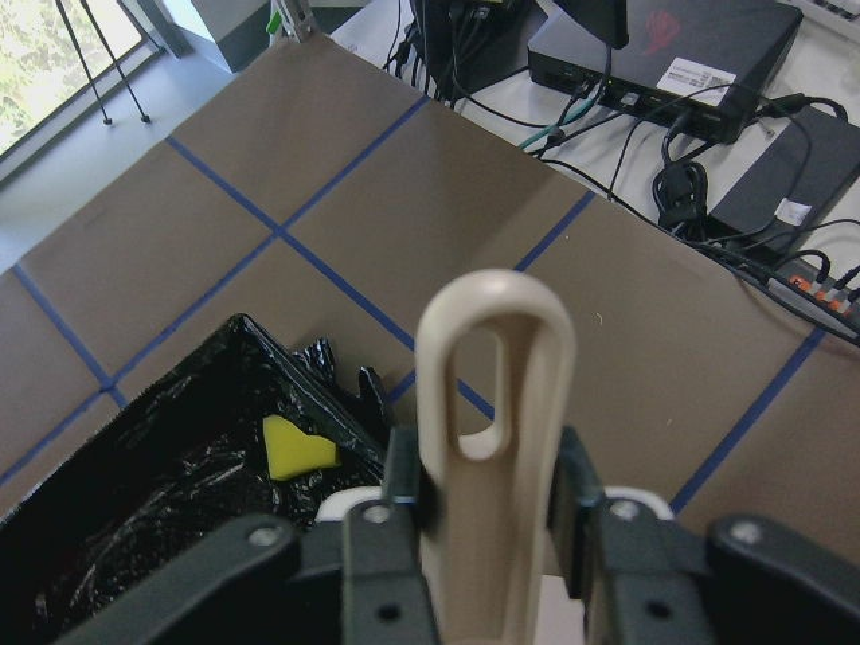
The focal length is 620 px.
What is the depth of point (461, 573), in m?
0.15
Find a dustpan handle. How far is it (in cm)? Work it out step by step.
Location: (481, 544)
Endpoints: (422, 457), (554, 457)
Apparent size = 554 - 422 = 132 px
True size ~ 2.9 cm
Distance from the camera = focal length * true size / apparent size = 620 * 2.9 / 132 = 13.6 cm
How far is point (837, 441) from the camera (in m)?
0.48
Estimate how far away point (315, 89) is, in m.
0.82
